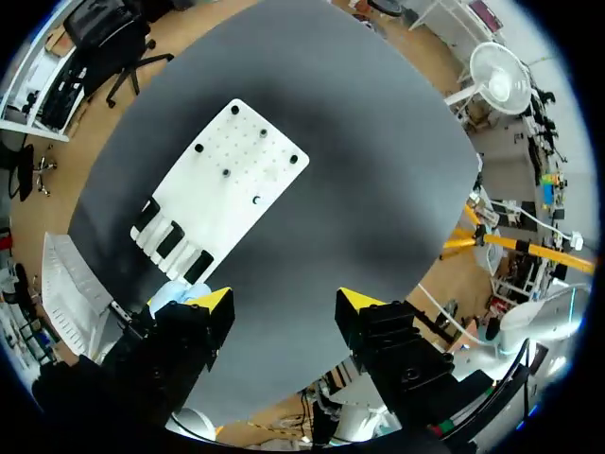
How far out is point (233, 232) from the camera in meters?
0.291

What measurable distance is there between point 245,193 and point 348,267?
205mm

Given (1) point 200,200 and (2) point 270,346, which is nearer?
(1) point 200,200

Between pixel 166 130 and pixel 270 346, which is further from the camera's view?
pixel 270 346

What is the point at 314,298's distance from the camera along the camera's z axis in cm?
32.0

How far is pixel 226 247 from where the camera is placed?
29.2 cm

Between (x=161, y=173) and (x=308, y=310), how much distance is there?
34.1 centimetres

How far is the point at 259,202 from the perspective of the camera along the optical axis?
291 millimetres

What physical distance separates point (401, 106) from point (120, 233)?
1.955 ft

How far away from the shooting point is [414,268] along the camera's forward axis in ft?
1.118

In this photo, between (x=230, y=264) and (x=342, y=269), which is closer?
(x=230, y=264)

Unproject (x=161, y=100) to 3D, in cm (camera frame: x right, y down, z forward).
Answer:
(-23.7, -21.8, 25.8)

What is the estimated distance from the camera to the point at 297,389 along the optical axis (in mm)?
341

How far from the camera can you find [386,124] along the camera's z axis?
1.008 ft

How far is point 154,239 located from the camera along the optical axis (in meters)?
0.276

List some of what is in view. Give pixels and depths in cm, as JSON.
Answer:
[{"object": "board", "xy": [225, 189], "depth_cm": 28.4}]

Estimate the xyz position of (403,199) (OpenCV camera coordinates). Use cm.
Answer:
(20.4, -3.9, 32.3)

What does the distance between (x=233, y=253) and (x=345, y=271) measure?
185 mm
